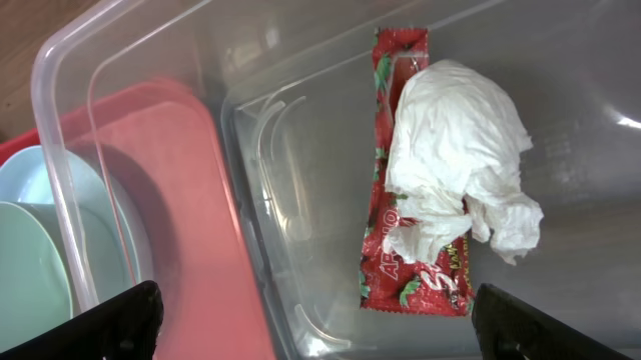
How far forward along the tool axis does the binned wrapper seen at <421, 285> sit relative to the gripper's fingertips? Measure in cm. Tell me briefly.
4.8 centimetres from the fingertips.

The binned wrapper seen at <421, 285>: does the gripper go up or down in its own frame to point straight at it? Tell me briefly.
Move down.

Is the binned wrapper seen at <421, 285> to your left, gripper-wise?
Nope.

